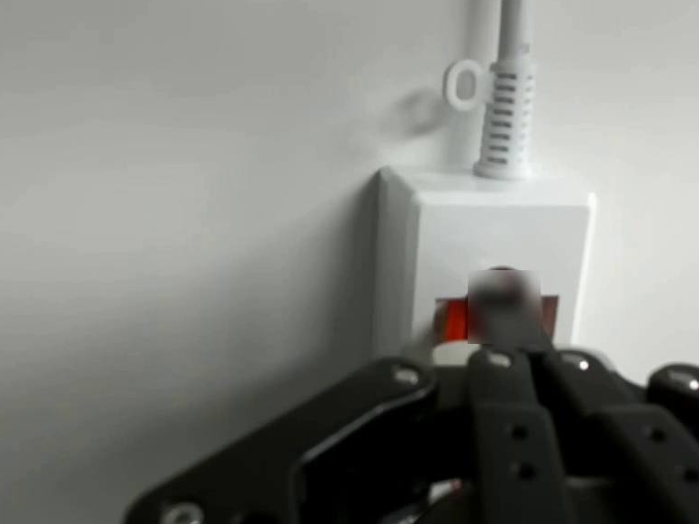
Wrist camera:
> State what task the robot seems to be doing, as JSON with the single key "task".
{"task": "pressing the red switch on the white box"}
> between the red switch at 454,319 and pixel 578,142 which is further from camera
Pixel 578,142
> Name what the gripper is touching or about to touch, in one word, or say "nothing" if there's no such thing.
switch
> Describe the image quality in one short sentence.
The image is somewhat soft, with a blurred patch over the gripper's tip.
